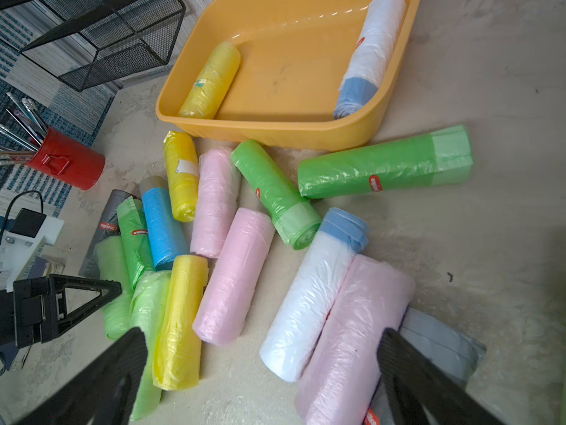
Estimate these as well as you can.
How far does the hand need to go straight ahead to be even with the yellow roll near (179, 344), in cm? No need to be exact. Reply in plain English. 11 centimeters forward.
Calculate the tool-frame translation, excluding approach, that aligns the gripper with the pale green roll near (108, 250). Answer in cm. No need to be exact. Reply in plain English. Shift 24 centimeters left and 13 centimeters down.
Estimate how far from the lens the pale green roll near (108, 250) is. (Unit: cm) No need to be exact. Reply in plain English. Its depth is about 36 centimeters.
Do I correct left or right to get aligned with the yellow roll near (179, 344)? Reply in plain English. It's left for the yellow roll near (179, 344).
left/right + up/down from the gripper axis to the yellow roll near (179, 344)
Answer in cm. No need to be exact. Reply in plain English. Go 9 centimeters left and 15 centimeters down.
